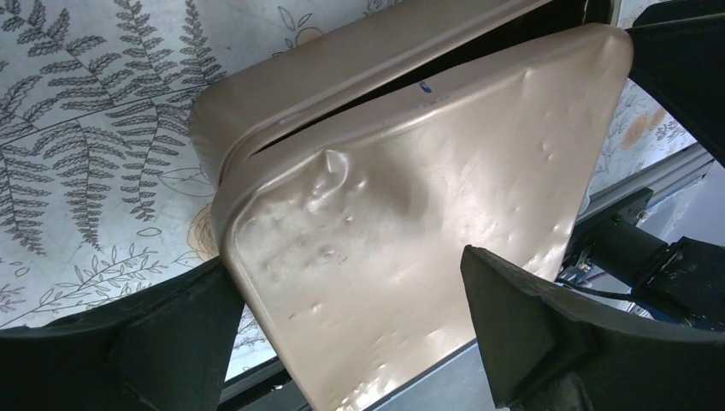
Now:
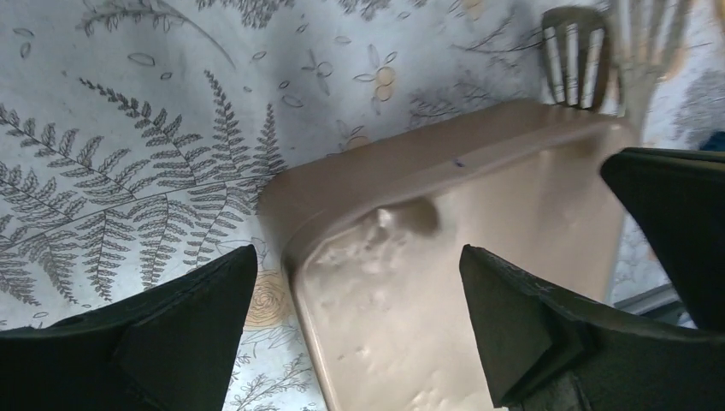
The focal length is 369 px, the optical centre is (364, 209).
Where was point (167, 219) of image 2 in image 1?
[88, 151]
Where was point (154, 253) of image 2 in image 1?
[83, 194]
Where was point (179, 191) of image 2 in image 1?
[94, 114]
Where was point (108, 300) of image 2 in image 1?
[41, 254]
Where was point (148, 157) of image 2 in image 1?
[37, 72]
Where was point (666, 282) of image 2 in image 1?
[640, 168]
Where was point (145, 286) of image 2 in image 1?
[84, 233]
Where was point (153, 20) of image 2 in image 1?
out of view
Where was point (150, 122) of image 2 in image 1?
[24, 21]
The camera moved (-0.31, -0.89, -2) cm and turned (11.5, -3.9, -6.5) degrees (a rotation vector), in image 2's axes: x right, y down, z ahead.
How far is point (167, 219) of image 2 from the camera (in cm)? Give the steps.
Match in image 1: (88, 151)
Lens distortion: small
Without the rotation = (88, 151) rotated by (-11.5, 3.9, 6.5) degrees = (133, 199)
Parallax in x = 133 − 167 = -34 px
Pixels from centre = 133 − 364 = -231 px
Depth = (focal length × move right − pixels from centre × move ahead) / parallax = (369 × (-0.31) − (-231) × (-2)) / (-34) = (-114.39 − 462) / (-34) = -576.39 / (-34) = 17.0 cm
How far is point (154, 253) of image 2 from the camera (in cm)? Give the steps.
Match in image 1: (83, 194)
Lens distortion: small
Without the rotation = (83, 194) rotated by (-11.5, 3.9, 6.5) degrees = (119, 238)
Parallax in x = 119 − 154 = -35 px
Pixels from centre = 119 − 364 = -245 px
Depth = (focal length × move right − pixels from centre × move ahead) / parallax = (369 × (-0.31) − (-245) × (-2)) / (-35) = (-114.39 − 490) / (-35) = -604.39 / (-35) = 17.3 cm
